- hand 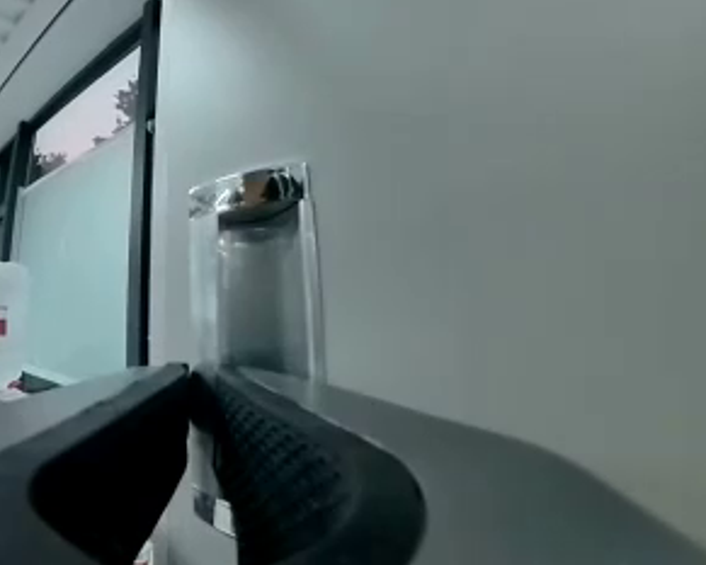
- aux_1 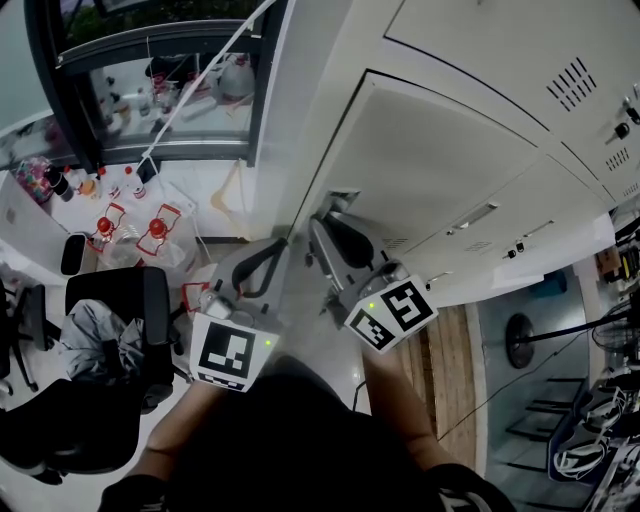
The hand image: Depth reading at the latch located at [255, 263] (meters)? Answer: 0.113m
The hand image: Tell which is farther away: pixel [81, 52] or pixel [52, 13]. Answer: pixel [81, 52]
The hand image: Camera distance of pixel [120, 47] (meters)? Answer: 1.322m
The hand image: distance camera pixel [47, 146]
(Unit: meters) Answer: 1.665m
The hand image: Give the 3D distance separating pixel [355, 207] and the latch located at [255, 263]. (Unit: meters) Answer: 0.035m
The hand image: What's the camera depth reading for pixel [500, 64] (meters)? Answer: 0.098m
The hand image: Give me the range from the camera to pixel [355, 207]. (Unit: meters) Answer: 0.109m
